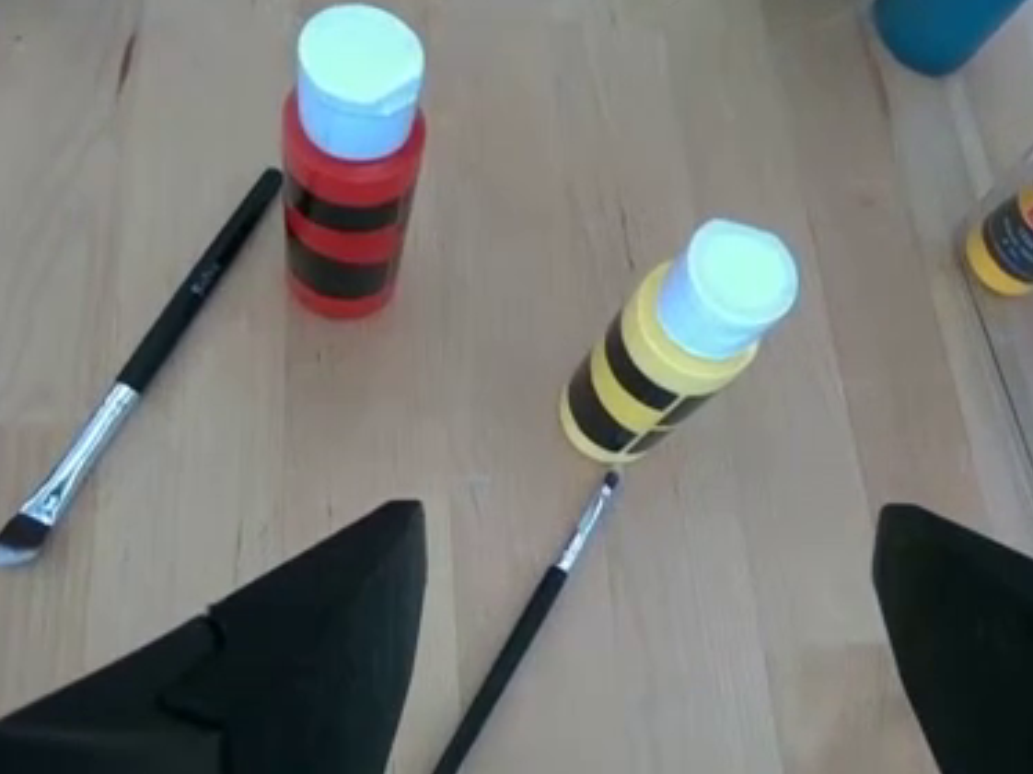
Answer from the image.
<question>Moving a pointer rightward across the image, is the red bottle at 354,123 reached after the yellow striped bottle at 711,299?</question>
<answer>no</answer>
<question>Suppose I mirror this picture across its vertical axis. Would the red bottle at 354,123 then appear on the left or right?</question>
<answer>right</answer>
<question>Which of the yellow striped bottle at 711,299 or the red bottle at 354,123 has the larger y coordinate if y increases upward in the image?</question>
<answer>the red bottle</answer>
